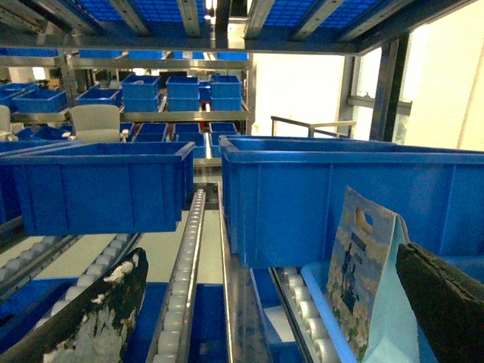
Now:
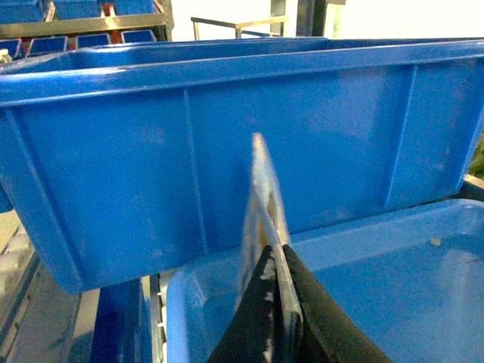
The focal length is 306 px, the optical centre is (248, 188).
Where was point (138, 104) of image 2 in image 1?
[308, 170]
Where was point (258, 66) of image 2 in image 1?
[368, 158]
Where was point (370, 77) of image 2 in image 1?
[428, 169]
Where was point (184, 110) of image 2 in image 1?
[328, 175]
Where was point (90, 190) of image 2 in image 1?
[274, 210]
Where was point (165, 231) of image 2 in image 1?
[303, 242]
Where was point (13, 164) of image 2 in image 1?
[247, 191]
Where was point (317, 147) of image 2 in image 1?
[395, 205]
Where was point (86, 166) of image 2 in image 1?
[276, 197]
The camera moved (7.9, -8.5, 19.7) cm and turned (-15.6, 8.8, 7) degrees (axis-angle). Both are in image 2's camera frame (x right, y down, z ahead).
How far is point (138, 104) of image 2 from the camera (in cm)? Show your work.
In image 1: (308, 170)
Lens distortion: small
Corrected for the turn = (308, 170) rotated by (15.6, -8.8, -7) degrees = (254, 79)
Disparity in x = 254 - 138 = 116 px
Pixels from centre = 254 - 248 = 6 px
Depth = (focal length × move right - pixels from centre × move ahead) / disparity = (306 × 7.9 - 6 × 19.7) / 116 = (2417.4 - 118.2) / 116 = 2299.2 / 116 = 19.8 cm
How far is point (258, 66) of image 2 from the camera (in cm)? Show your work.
In image 1: (368, 158)
Lens distortion: small
Corrected for the turn = (368, 158) rotated by (15.6, -8.8, -7) degrees = (313, 61)
Disparity in x = 313 - 258 = 55 px
Pixels from centre = 313 - 248 = 65 px
Depth = (focal length × move right - pixels from centre × move ahead) / disparity = (306 × 7.9 - 65 × 19.7) / 55 = (2417.4 - 1280.5) / 55 = 1136.9 / 55 = 20.7 cm
